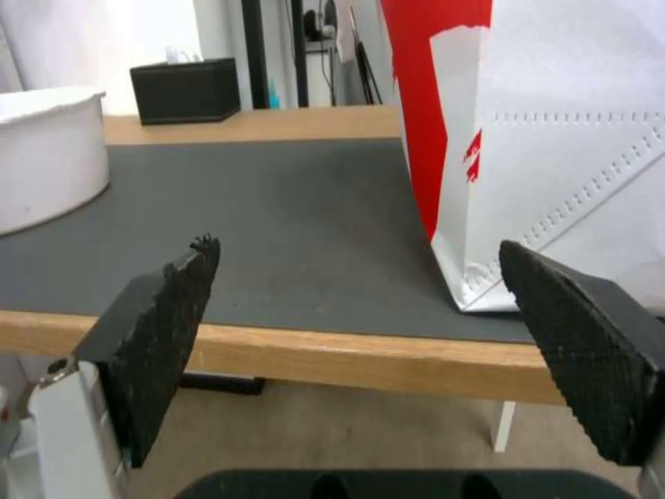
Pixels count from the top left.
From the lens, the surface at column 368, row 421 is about 111.5 centimetres away.
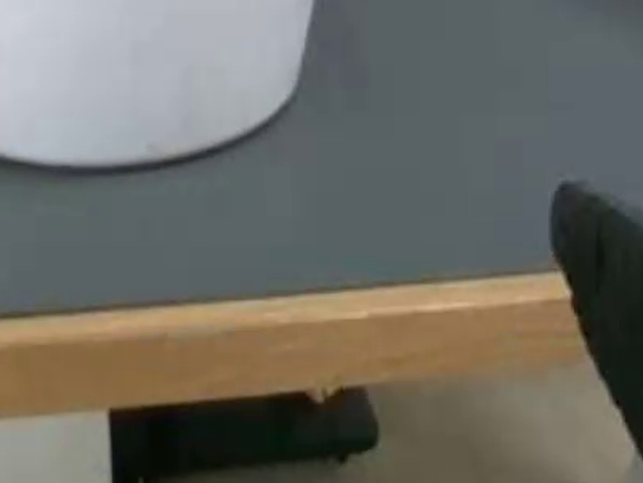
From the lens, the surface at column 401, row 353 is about 30.1 centimetres away.
